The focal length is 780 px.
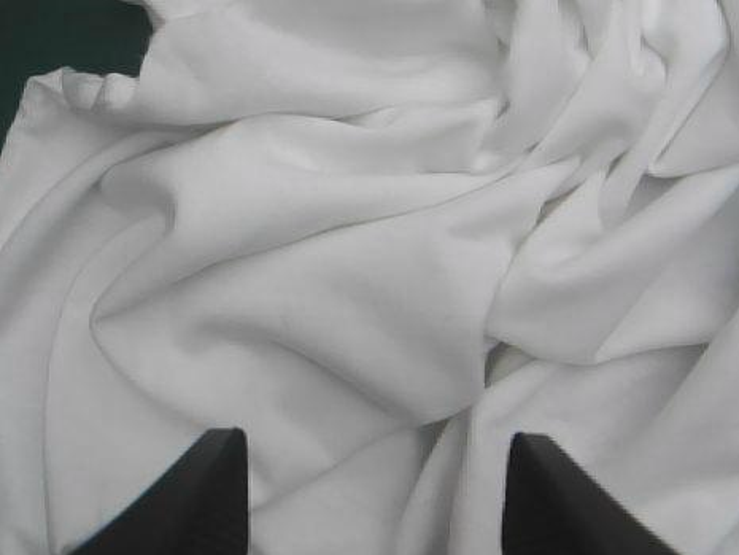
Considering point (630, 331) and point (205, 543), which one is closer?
point (205, 543)

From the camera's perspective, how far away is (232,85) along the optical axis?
9.47 inches

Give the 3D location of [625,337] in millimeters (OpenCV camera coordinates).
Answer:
(74, 18, 229)

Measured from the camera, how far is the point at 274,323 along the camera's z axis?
241 mm

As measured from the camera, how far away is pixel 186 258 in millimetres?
244

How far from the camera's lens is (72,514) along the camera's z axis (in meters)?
0.250

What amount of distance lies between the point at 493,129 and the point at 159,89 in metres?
0.103

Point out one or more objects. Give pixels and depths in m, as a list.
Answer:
- T-shirt (385,240): 0.230 m

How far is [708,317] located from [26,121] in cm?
21.6

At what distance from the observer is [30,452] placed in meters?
0.252

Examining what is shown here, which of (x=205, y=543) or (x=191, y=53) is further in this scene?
(x=191, y=53)

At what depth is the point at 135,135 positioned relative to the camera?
246 mm

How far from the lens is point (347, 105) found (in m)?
0.229

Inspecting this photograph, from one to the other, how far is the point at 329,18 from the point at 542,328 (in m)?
0.110

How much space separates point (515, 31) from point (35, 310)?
0.562 ft

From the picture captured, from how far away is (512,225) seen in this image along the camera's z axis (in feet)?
0.750

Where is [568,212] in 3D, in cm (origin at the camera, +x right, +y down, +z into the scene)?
(5.8, -1.9, 23.1)
